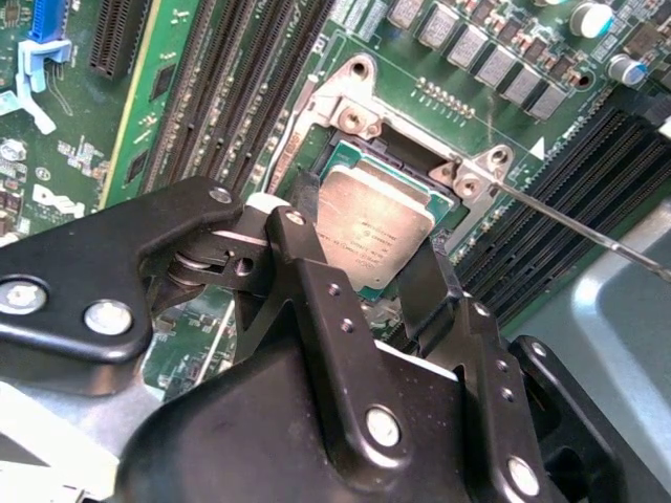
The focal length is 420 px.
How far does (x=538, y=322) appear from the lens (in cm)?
18.0

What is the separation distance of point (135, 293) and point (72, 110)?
105 mm

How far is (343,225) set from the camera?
0.144 m

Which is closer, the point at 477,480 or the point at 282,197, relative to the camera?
the point at 477,480

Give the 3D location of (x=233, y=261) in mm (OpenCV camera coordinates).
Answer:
(-25, 3, 104)

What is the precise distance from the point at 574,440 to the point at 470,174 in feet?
0.272

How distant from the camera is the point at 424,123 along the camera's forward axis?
0.135 metres

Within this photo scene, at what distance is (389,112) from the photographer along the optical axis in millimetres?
131

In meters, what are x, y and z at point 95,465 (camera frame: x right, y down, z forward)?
(-0.031, 0.029, 0.054)

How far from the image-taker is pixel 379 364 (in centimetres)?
7.2

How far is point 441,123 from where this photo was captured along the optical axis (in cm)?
13.5

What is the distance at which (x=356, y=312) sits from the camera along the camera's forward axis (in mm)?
82

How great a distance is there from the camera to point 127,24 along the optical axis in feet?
0.377

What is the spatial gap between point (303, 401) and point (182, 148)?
0.105m

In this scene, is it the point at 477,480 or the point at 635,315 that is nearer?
the point at 477,480

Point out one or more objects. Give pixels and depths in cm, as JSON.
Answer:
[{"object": "chip", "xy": [368, 231], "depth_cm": 14.4}, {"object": "thin lever", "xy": [577, 226], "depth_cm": 10.8}]

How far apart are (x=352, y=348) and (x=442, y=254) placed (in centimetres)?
7.6
